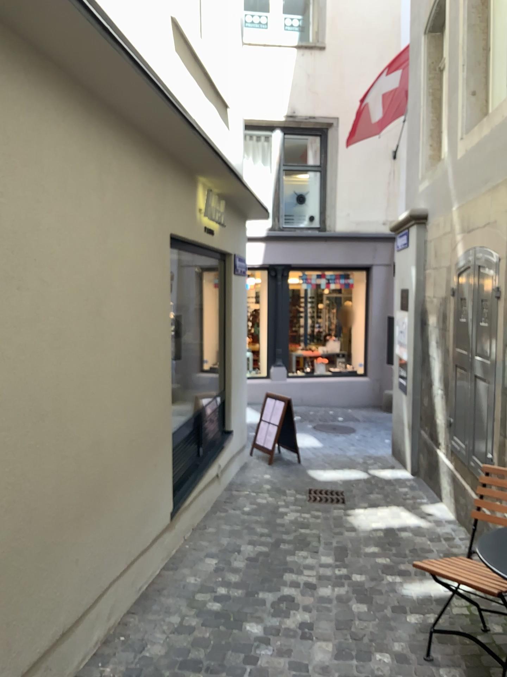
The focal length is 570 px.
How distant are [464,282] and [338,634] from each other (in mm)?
2871

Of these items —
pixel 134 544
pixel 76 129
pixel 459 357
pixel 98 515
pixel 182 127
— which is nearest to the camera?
pixel 76 129

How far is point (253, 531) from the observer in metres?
4.45

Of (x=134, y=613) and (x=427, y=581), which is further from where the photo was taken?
(x=427, y=581)

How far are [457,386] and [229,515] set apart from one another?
7.20 feet

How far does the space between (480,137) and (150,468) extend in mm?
3334

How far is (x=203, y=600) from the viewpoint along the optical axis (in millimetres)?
3273

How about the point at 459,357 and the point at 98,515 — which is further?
the point at 459,357

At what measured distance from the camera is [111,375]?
2840 millimetres

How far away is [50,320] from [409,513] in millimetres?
3820

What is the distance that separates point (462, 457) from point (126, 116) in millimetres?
3594

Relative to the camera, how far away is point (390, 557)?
3.97 m

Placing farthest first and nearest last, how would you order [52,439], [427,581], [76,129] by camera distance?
1. [427,581]
2. [76,129]
3. [52,439]

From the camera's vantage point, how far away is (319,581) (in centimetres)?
359

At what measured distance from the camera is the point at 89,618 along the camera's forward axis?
2.62 metres

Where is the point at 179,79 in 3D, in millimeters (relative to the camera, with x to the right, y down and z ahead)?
(-529, -1812, 4016)

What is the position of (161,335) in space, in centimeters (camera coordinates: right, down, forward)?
(-57, 0, 344)

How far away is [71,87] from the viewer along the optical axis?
92.5 inches

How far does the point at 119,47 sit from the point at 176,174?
1.87 metres

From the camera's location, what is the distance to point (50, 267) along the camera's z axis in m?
2.20

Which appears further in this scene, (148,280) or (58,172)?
(148,280)

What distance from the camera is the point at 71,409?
2.41m

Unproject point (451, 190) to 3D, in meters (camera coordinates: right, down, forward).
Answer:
(1.67, -1.24, 4.82)
